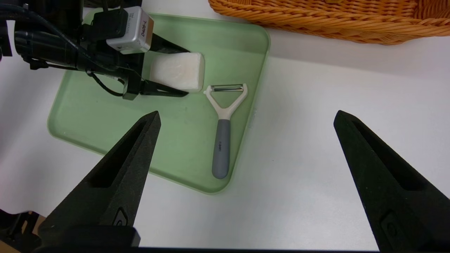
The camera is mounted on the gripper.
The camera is 331mm above the tabletop.
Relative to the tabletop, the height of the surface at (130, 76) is 91mm.
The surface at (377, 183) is 242mm above the tabletop.
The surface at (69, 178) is 0mm above the tabletop.
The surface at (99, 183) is 265mm above the tabletop.
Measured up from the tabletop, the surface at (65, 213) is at 278mm.
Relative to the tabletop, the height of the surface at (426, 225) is 260mm.
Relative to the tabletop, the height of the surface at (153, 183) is 0mm.
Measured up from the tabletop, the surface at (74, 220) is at 279mm.
